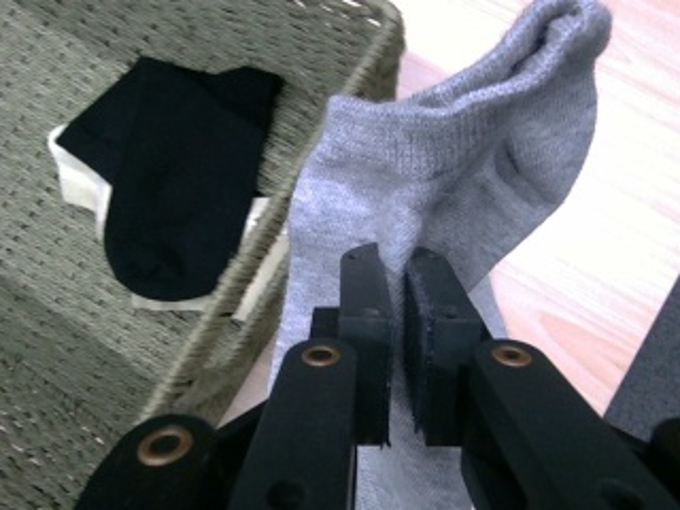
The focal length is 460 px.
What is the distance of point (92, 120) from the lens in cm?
29.1

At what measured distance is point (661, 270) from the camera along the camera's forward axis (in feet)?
0.89

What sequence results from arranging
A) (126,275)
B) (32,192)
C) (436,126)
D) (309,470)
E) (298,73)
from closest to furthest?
(309,470)
(436,126)
(126,275)
(298,73)
(32,192)

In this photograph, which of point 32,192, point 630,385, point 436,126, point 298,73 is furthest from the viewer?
point 630,385

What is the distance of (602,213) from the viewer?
28.0cm

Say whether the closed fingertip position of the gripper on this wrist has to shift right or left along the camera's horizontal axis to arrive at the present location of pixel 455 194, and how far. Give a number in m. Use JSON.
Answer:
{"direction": "right", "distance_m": 0.021}

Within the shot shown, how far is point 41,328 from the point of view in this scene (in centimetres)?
30.5

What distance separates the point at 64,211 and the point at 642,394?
0.97 m

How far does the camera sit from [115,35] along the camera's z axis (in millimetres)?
330

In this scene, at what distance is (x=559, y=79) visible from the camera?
0.10m

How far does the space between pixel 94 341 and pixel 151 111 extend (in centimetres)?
15.1

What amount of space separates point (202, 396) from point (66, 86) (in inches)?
9.99

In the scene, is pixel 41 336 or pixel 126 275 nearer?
pixel 126 275

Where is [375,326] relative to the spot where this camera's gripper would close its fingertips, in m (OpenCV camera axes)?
(-0.005, 0.006, -0.033)

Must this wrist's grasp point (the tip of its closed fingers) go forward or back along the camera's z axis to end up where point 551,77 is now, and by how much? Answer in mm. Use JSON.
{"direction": "back", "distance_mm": 17}

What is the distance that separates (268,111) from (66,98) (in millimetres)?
151

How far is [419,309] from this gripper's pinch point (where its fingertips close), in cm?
2.8

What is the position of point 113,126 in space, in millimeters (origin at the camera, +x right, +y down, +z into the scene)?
(-140, -80, 288)

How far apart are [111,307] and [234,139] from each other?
0.444ft

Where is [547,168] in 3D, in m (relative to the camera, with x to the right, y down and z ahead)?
(0.056, -0.023, 0.122)

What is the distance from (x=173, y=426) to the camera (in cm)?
6.1

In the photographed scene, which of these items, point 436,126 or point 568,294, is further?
point 568,294

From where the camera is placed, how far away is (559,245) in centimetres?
28.0

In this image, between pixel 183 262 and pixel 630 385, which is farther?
pixel 630 385

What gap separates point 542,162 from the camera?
0.396ft

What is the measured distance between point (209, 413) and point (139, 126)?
17.2 cm

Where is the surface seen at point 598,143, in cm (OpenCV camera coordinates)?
(16.3, -7.0, 28.6)
